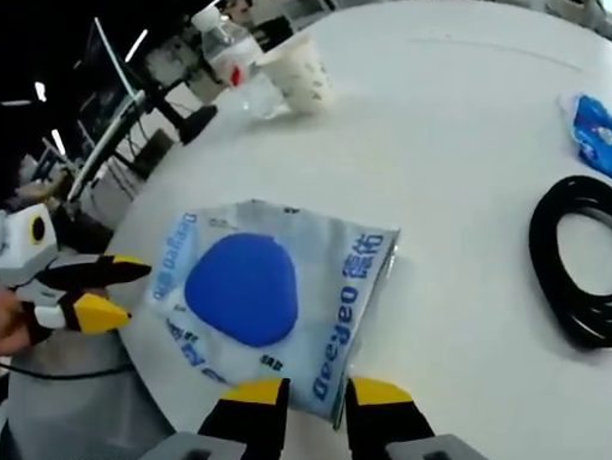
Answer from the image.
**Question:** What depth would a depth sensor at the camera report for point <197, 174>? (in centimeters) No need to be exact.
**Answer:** ~33cm

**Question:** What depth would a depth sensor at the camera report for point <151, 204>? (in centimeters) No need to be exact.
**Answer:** ~37cm

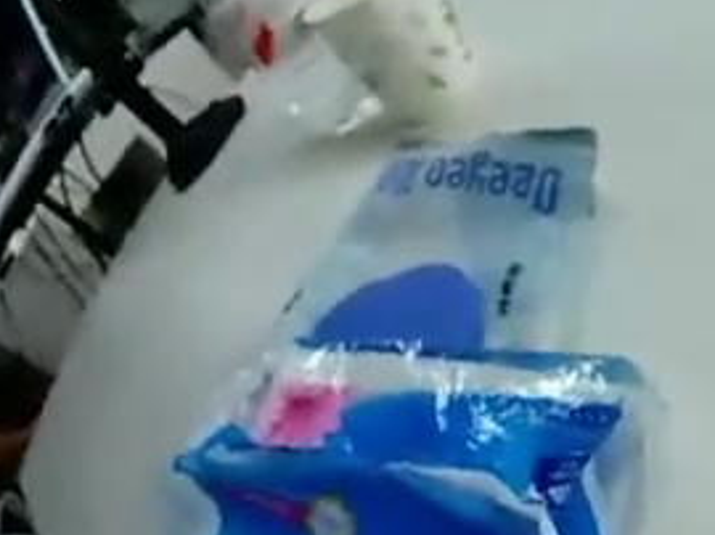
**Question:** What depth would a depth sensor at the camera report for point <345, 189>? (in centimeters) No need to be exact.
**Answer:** ~30cm

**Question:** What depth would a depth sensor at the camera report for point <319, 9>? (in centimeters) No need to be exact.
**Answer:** ~27cm

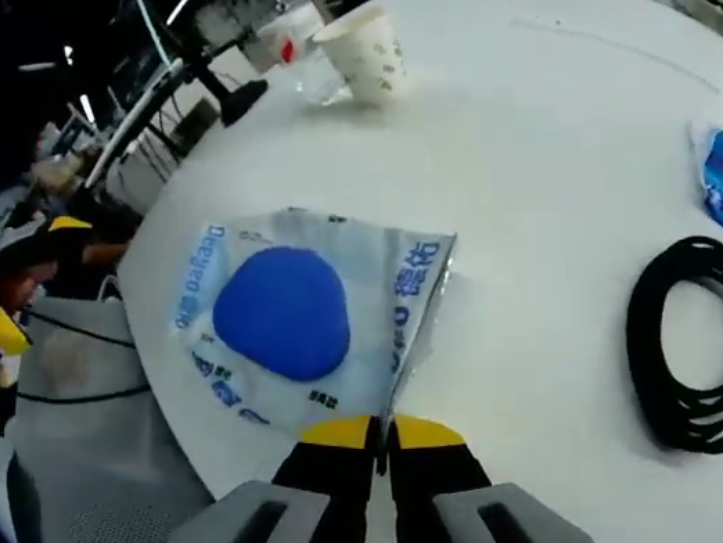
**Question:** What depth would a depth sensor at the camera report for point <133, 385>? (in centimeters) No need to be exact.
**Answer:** ~23cm

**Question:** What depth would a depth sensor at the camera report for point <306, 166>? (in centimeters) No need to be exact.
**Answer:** ~23cm

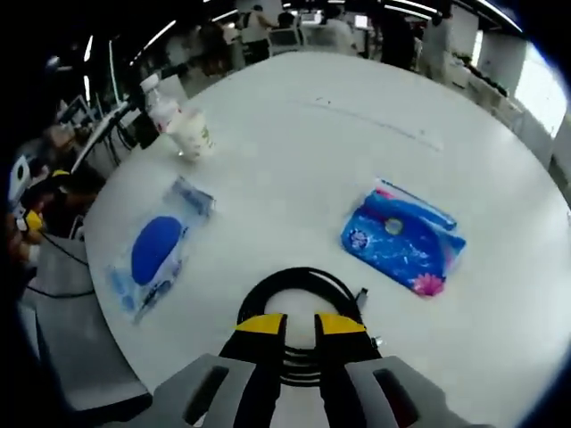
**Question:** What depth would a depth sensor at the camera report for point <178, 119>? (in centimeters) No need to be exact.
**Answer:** ~23cm

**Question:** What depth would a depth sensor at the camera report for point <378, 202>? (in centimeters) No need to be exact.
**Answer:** ~18cm

